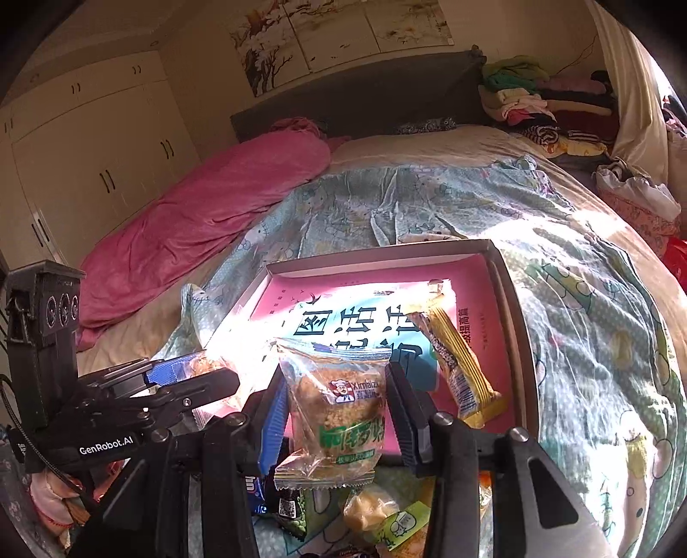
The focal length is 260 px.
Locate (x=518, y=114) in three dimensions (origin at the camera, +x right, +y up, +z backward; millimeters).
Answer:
(984, 1027, -922)

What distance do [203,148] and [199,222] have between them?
7.818 feet

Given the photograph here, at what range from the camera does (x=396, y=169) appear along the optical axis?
0.544 meters

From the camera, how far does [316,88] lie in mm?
1594

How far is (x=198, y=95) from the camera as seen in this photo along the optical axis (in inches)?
70.38

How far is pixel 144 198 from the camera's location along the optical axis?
1825 millimetres

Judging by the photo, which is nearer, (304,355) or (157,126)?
(304,355)

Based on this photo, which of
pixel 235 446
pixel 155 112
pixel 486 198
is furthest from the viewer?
pixel 155 112

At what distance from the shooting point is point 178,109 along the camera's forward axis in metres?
1.894

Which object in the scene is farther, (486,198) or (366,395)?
(486,198)

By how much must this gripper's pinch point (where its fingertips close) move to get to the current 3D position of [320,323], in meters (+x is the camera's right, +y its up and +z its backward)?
(-0.022, 0.012, -0.156)

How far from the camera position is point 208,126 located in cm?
201.7

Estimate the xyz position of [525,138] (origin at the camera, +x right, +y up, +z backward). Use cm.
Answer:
(98.8, 86.7, -94.5)

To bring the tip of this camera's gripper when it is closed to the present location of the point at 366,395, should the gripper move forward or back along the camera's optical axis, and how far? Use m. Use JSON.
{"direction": "back", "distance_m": 0.028}

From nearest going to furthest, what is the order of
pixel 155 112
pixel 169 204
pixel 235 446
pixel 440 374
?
pixel 235 446, pixel 440 374, pixel 169 204, pixel 155 112

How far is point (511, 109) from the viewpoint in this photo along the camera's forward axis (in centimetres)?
93.6

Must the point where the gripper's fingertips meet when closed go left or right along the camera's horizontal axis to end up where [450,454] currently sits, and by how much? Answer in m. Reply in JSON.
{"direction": "right", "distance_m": 0.029}

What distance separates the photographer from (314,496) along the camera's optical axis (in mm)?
151

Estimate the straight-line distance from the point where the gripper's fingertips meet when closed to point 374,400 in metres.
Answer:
0.030

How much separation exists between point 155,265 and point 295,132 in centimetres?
72.1

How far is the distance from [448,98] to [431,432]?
6.616 ft

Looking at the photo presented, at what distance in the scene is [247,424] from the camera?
0.243ft

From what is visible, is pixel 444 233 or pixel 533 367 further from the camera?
pixel 444 233

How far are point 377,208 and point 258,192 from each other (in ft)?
1.415

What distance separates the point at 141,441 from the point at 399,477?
0.504 feet

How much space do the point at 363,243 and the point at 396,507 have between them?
35.3cm

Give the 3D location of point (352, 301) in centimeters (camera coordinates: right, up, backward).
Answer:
(1.4, -0.1, -29.6)
